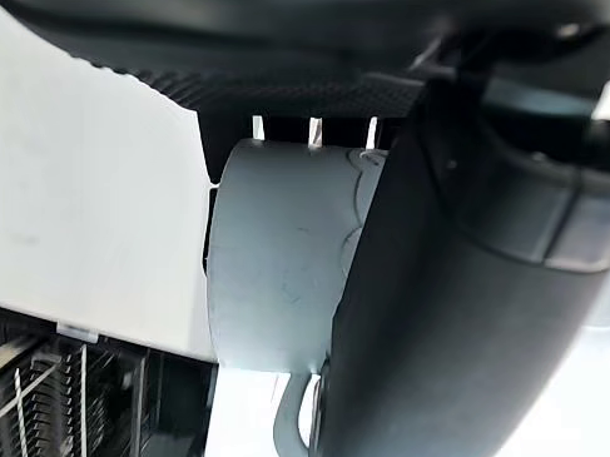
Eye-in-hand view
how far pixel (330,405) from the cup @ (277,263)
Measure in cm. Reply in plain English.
Somewhere around 3.1 centimeters.
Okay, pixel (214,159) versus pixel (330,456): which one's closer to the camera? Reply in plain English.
It looks like pixel (330,456) is nearer.
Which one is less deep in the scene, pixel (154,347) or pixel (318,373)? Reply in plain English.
Pixel (318,373) is nearer.
